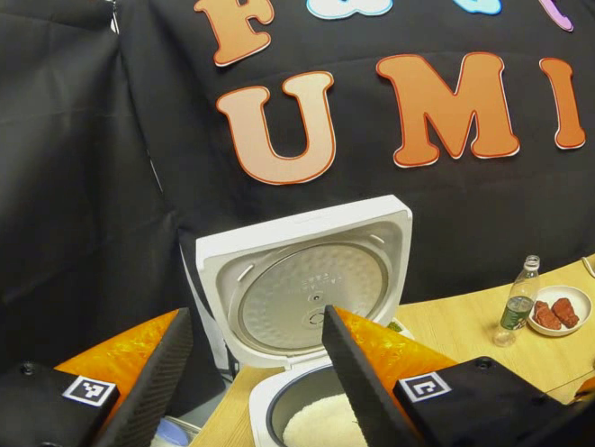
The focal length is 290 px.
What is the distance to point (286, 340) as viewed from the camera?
1.160ft

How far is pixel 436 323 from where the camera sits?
597 mm

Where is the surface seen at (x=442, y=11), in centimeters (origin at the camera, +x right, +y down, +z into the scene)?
(42.3, -60.0, 48.6)

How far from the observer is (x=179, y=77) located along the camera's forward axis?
30.02 inches

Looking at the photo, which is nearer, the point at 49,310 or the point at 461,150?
the point at 49,310

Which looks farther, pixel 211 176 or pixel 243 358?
pixel 211 176

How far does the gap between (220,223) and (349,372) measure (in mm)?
854

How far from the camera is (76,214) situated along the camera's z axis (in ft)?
1.78

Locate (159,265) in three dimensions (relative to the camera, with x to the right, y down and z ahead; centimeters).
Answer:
(-42.5, 15.9, 82.2)

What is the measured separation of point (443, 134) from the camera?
24.18 inches

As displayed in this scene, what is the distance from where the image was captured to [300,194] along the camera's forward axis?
787mm

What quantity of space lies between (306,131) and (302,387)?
643mm

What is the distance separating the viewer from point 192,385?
1.04m

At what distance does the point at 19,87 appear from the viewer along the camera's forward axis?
14.17 inches

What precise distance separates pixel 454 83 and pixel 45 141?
100.3 cm

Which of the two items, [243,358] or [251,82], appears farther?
[251,82]

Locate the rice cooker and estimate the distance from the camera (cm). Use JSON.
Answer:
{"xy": [305, 409], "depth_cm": 36.5}

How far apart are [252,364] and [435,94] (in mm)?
728
